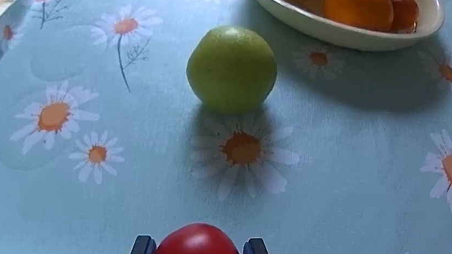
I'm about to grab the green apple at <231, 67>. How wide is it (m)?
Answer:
Maybe 0.049 m.
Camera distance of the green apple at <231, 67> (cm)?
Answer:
The depth is 17.7 cm.
